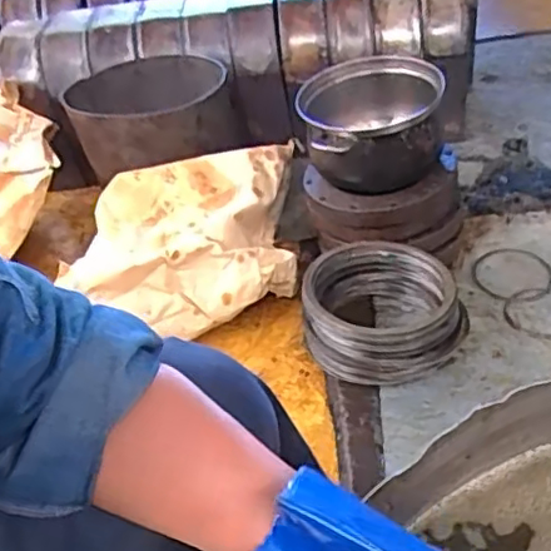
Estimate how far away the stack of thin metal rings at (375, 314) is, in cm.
103.1
